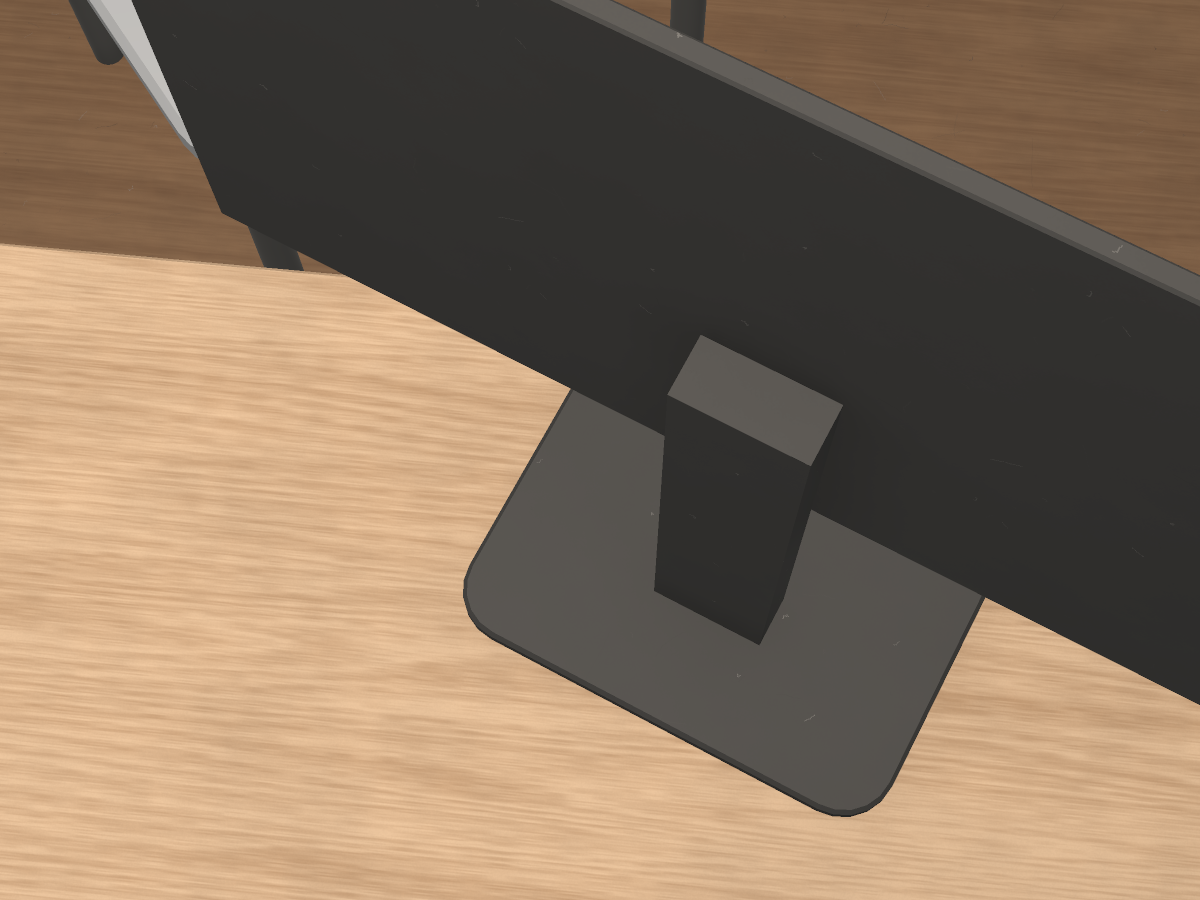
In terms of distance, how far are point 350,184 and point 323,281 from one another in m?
0.27

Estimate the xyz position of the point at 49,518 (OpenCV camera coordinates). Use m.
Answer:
(-0.263, 0.033, 1.000)

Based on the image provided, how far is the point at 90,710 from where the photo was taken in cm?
97.1

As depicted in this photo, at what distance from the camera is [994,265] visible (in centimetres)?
57.4

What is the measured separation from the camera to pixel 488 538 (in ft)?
3.23

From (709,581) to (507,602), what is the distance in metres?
0.11

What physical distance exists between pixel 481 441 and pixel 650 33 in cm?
46.7

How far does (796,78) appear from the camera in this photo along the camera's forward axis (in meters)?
1.93

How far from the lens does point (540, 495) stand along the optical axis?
3.253 feet

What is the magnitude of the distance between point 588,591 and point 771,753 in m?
0.11

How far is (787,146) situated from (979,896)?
48.0 centimetres

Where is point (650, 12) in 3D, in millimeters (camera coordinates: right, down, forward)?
(47, -408, 1952)

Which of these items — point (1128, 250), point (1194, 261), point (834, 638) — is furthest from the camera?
point (1194, 261)

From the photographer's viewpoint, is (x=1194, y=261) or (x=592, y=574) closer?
(x=592, y=574)

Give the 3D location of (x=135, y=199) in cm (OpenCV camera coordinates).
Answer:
(-42.0, -22.7, 189.6)

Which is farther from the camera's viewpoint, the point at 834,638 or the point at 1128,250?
the point at 834,638

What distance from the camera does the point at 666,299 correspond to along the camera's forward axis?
71.8 centimetres

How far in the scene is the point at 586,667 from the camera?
3.168ft

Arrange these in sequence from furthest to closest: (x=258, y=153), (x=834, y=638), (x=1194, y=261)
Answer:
(x=1194, y=261)
(x=834, y=638)
(x=258, y=153)

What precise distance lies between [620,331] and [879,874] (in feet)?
1.04

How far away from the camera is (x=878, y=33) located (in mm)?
1944

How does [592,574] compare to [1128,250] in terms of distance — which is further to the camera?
[592,574]

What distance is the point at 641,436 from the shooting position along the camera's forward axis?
1.00 m
